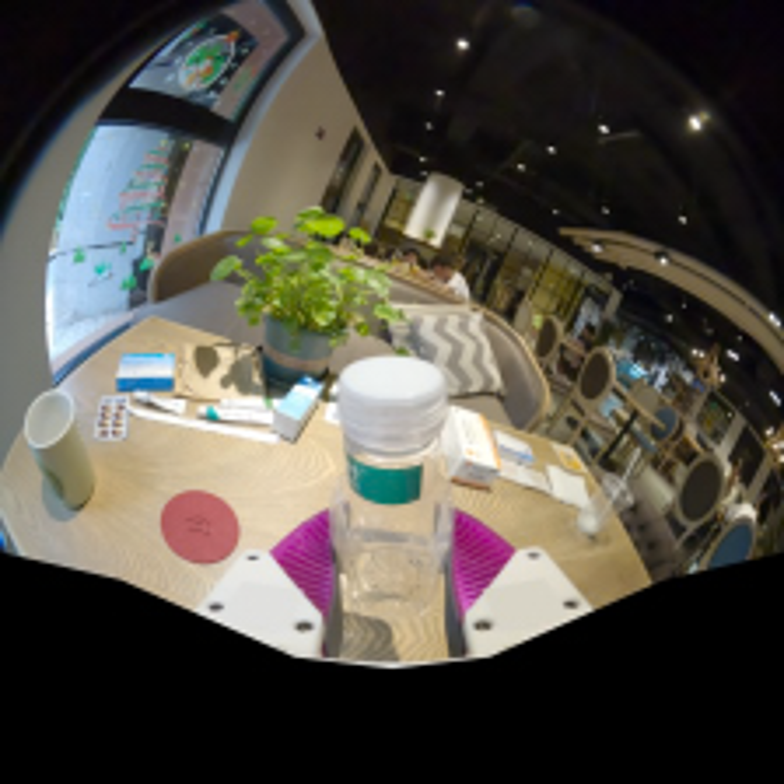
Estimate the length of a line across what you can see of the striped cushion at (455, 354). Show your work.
Real size ≈ 36.5 cm
Edge pixels: (446, 316), (466, 394)
Size in the image = √((466 − 446)² + (394 − 316)²) = 81 px
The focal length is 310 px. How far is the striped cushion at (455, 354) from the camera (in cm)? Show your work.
Distance = focal length × real size / size in the image = 310 × 36.5 / 81 = 139.7 cm
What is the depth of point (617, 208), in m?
2.57
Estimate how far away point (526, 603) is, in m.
0.07
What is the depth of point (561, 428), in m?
2.94
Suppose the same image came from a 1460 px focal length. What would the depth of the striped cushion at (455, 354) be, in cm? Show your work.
Distance = focal length × real size / size in the image = 1460 × 36.5 / 81 = 657.9 cm
